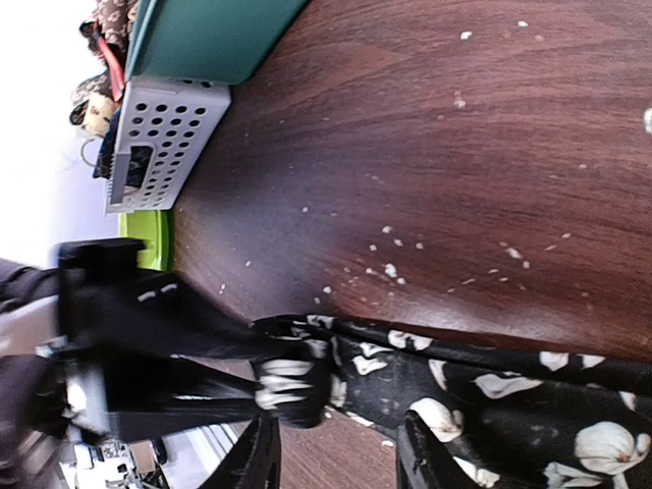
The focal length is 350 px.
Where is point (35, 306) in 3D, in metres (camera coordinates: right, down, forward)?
(-0.141, 0.030, 0.120)

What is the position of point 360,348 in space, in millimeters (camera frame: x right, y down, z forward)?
(11, 41, 130)

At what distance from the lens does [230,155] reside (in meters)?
0.245

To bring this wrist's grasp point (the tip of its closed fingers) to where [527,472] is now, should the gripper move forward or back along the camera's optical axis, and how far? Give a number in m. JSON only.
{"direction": "back", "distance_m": 0.020}

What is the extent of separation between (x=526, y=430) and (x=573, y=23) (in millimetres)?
118

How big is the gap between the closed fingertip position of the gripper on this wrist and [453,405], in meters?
0.037

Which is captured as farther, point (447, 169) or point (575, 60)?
point (447, 169)

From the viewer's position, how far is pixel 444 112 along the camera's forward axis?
4.29 inches

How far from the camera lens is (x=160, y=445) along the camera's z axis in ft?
1.917

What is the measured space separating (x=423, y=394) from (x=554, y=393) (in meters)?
0.045

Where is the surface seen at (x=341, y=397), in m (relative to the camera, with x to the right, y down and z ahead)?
(0.005, 0.066, 0.138)

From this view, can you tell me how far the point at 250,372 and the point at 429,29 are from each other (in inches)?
8.59

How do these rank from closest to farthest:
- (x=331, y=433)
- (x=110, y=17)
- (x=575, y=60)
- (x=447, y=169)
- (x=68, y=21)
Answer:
(x=575, y=60)
(x=447, y=169)
(x=331, y=433)
(x=110, y=17)
(x=68, y=21)

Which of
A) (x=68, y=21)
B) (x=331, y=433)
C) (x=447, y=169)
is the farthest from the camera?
(x=68, y=21)

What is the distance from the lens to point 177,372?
0.526 ft

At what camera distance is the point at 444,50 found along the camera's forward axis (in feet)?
0.349

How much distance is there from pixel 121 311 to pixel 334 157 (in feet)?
0.367

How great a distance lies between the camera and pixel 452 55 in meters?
0.104

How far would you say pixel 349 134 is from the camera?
0.146 meters

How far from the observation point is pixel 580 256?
7.6 cm

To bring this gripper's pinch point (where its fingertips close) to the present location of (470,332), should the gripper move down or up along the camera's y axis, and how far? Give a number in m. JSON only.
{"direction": "up", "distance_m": 0.025}

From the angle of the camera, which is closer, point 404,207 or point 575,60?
point 575,60

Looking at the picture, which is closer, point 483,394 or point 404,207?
point 483,394

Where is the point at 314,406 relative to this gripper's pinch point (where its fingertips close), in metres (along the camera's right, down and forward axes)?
(-0.009, 0.014, 0.041)

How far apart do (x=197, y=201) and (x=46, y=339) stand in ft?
0.686

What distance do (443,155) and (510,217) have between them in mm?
32

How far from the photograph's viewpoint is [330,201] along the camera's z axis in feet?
0.516
